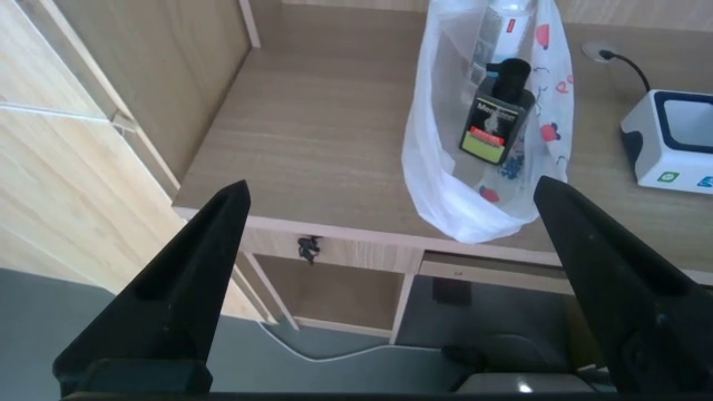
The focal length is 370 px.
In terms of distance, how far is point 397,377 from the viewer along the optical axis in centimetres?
101.1

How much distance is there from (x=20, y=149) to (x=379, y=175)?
460 millimetres

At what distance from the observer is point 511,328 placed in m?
1.069

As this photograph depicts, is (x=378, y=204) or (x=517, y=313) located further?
(x=517, y=313)

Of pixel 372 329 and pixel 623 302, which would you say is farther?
pixel 372 329

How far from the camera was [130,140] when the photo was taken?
41.6cm

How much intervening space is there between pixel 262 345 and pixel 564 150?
3.105ft

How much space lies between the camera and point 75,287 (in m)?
1.187

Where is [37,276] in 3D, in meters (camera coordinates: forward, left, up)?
(1.213, 1.049, -0.225)

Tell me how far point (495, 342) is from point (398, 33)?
34.05 inches

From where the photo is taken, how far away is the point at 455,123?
52.2 cm

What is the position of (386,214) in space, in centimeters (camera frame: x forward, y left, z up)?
(44.6, -3.9, -0.7)

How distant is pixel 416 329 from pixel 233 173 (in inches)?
31.21

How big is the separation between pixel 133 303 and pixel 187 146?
0.476 meters

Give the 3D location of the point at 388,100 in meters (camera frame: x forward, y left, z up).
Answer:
(0.558, -0.052, 0.164)

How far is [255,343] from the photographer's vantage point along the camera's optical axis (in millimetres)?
1070

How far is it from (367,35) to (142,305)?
26.21 inches

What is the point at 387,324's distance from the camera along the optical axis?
0.970 metres

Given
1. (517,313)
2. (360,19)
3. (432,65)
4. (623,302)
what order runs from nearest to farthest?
(623,302) → (432,65) → (360,19) → (517,313)

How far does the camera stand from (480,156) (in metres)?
0.485

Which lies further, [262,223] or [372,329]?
[372,329]

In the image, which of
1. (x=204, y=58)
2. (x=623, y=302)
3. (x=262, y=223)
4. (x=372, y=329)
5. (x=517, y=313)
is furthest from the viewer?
(x=517, y=313)

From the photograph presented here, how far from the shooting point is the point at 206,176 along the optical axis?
1.574ft
